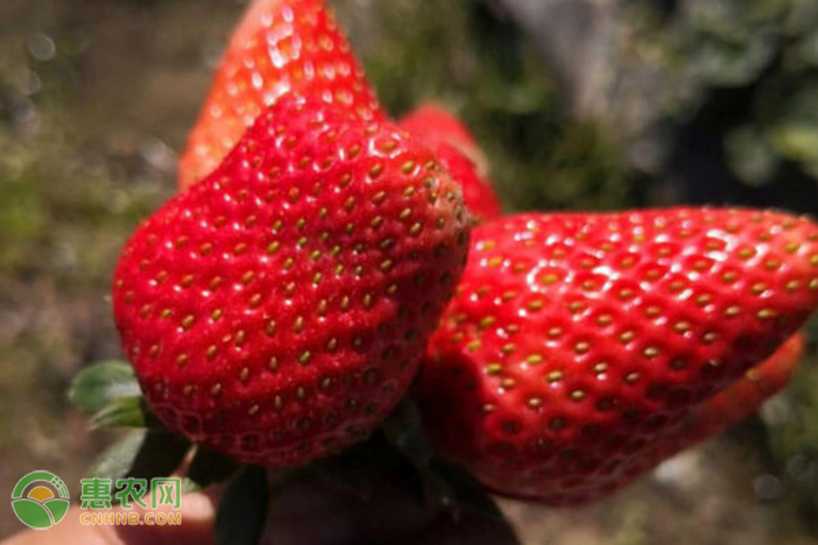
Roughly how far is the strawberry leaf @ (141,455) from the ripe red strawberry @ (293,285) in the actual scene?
3.5 centimetres or so.

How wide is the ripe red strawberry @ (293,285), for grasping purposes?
I'd estimate 4.5 centimetres.

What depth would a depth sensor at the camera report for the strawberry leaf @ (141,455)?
Looks like 22.4 centimetres.

